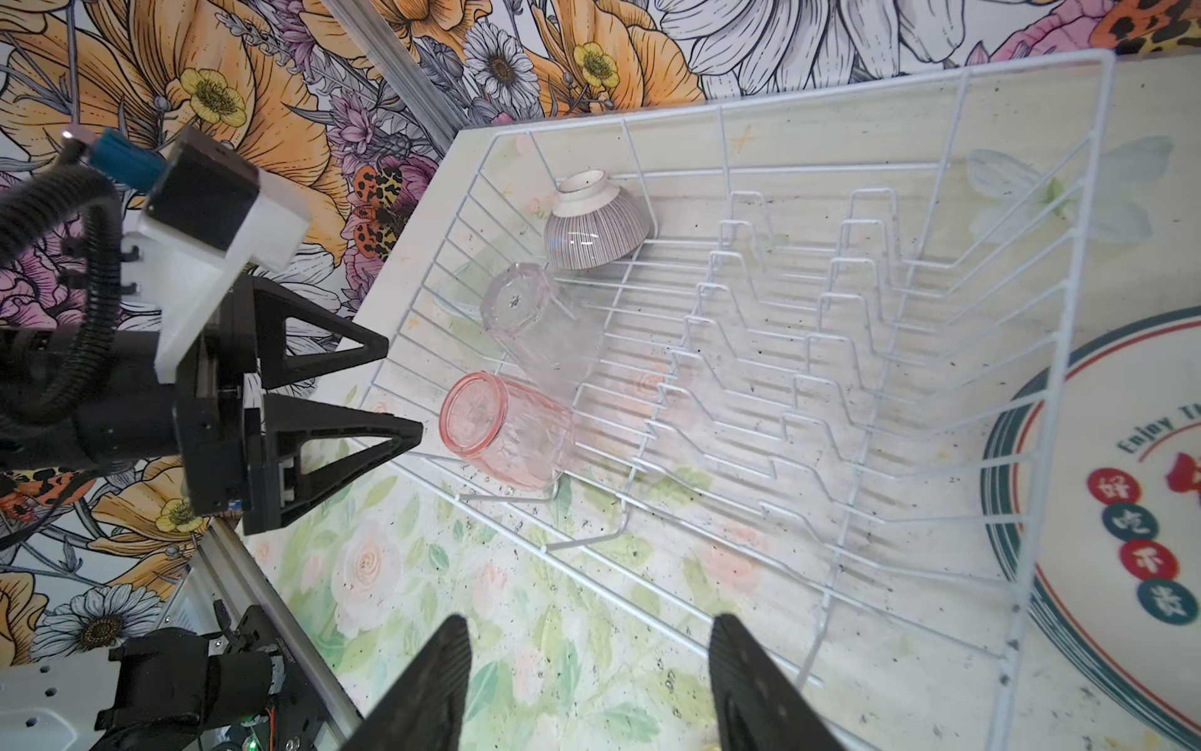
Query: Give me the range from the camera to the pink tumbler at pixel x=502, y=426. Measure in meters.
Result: 0.301
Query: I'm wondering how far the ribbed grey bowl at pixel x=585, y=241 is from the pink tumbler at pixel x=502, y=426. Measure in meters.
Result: 0.194
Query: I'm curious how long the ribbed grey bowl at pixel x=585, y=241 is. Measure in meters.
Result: 0.108
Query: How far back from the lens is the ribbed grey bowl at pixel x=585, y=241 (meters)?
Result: 0.398
